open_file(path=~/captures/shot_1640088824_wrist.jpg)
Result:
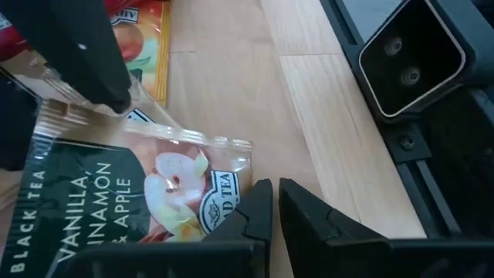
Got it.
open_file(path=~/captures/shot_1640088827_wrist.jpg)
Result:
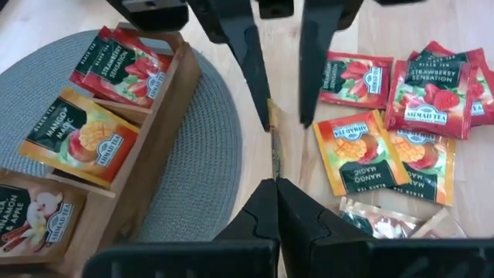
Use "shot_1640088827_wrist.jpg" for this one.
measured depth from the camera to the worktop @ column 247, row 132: 25.5 centimetres
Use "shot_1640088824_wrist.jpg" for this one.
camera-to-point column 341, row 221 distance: 6.7 centimetres
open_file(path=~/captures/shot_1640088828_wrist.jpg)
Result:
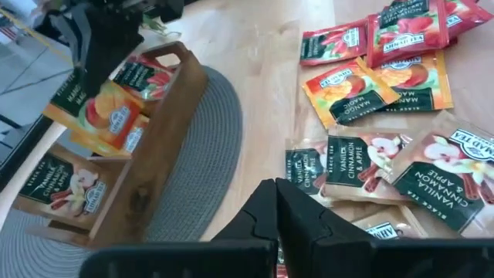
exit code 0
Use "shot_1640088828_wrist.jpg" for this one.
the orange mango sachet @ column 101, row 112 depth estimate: 24.0 centimetres
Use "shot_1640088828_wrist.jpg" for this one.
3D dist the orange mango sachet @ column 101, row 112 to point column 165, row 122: 6.4 centimetres
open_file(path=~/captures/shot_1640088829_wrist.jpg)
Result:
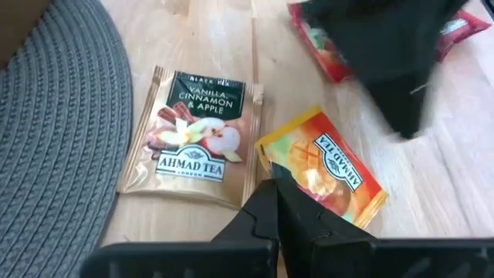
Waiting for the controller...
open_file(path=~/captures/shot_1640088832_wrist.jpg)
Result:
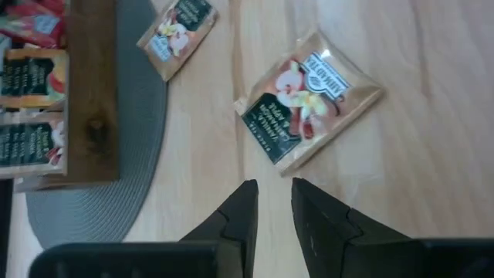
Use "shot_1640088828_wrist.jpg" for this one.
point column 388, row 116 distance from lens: 20.7 centimetres
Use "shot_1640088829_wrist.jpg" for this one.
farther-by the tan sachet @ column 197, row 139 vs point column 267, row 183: 3.2 centimetres
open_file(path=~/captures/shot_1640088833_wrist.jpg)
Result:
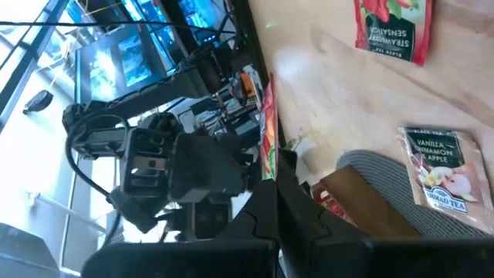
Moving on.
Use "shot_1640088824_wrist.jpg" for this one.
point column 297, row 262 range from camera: 8.1 centimetres
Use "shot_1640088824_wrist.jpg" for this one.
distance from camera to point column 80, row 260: 3.6 centimetres
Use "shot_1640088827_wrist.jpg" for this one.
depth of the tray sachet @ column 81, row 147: 22.3 centimetres
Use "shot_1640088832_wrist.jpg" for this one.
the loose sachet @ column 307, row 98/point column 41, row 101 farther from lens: Point column 41, row 101
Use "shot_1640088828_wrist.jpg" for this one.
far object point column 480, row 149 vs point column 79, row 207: Point column 79, row 207
